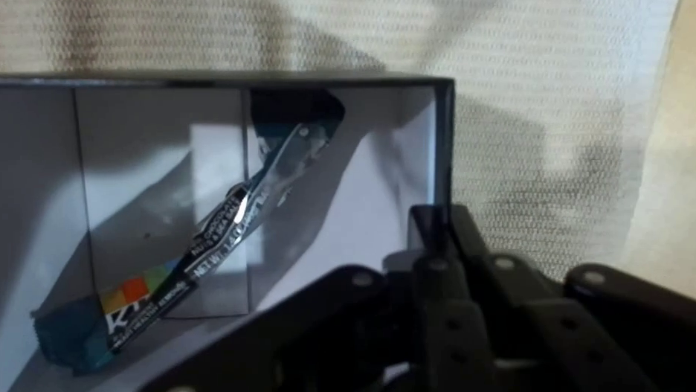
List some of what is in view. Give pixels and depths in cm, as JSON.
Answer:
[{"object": "wrapped snack bar", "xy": [204, 257], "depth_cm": 20.7}]

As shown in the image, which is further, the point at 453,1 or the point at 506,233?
the point at 506,233

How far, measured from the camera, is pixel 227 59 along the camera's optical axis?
254 millimetres

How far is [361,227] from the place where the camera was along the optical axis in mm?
275

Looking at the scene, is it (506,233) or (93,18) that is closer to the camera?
(93,18)

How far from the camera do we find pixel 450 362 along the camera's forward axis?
0.088m

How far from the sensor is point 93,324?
20.8cm

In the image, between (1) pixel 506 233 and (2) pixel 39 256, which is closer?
(2) pixel 39 256

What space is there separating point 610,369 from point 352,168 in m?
0.189

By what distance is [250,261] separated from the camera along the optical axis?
0.274 metres

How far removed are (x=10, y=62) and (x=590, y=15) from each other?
270 mm

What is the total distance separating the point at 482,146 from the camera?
27.2cm

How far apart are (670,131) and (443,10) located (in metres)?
0.134

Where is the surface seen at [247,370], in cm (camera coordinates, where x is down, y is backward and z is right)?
(2.9, -9.2, -1.7)

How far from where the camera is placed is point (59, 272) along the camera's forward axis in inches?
9.30

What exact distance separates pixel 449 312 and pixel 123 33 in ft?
0.700

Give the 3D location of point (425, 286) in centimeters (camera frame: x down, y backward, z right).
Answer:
(2.0, -11.9, 1.7)

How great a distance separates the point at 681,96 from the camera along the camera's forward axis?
10.85 inches
